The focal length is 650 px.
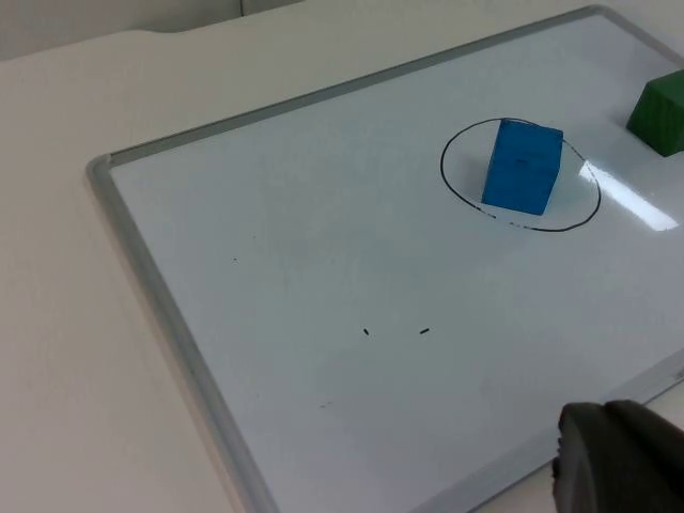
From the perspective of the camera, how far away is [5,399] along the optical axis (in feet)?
1.355

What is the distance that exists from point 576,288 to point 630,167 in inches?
6.15

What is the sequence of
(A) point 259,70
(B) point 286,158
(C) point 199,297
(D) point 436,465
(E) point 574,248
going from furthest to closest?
(A) point 259,70, (B) point 286,158, (E) point 574,248, (C) point 199,297, (D) point 436,465

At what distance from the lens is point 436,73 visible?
0.657m

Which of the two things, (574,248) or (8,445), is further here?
(574,248)

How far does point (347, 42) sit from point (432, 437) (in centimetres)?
45.1

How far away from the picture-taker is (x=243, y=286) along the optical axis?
47.5cm

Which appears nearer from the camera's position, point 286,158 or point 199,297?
point 199,297

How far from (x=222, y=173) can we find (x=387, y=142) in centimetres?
14.8

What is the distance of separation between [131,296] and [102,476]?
132mm

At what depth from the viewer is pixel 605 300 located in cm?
47.8

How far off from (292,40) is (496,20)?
229 mm

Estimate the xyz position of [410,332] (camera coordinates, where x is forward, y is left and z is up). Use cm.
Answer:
(45.4, -4.4, -4.5)

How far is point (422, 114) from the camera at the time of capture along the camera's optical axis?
61.3 centimetres

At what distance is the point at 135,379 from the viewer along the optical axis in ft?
1.392

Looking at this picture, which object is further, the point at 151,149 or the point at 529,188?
the point at 151,149

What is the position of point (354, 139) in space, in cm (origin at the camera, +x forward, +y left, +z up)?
(58.6, -0.7, 11.5)

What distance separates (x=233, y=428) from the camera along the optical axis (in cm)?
40.4

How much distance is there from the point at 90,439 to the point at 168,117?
316 mm

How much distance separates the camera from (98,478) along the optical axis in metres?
0.382

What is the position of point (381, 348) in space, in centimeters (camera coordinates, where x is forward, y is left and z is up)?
(44.4, -2.3, -5.5)

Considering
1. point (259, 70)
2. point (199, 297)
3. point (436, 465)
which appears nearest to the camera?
point (436, 465)

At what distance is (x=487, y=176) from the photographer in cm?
51.4
